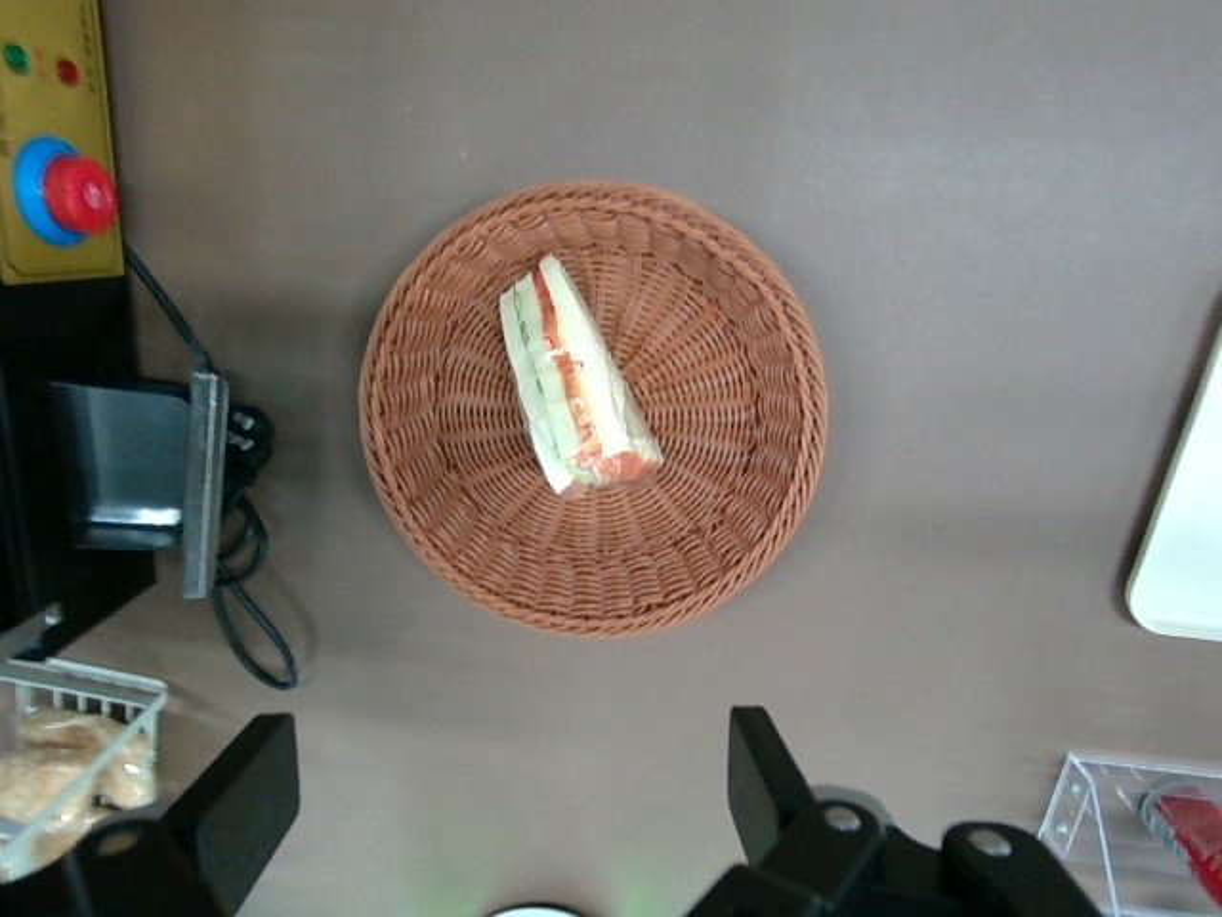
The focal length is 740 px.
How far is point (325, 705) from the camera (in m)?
0.60
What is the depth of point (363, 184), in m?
0.48
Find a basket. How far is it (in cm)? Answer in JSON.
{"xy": [745, 518], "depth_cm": 50.4}
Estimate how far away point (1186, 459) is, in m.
0.50
